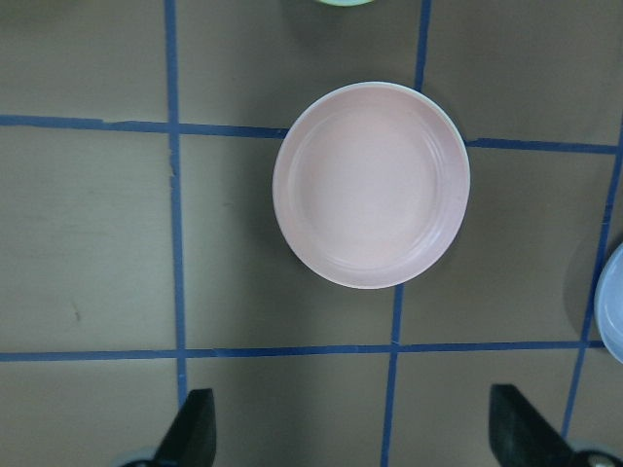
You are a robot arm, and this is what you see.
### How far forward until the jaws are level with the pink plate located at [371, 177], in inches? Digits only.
12.9

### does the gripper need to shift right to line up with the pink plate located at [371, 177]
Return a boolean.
True

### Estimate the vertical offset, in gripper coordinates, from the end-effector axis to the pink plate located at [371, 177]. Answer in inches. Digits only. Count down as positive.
-3.2

